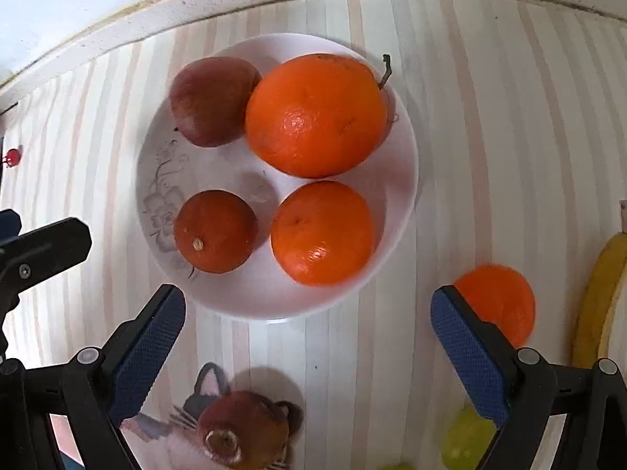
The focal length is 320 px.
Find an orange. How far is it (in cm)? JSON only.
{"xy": [315, 116], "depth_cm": 16.1}
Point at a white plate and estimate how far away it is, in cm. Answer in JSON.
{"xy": [174, 168], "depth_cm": 24.9}
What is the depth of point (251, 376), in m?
0.23
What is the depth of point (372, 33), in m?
0.24
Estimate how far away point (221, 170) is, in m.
0.25
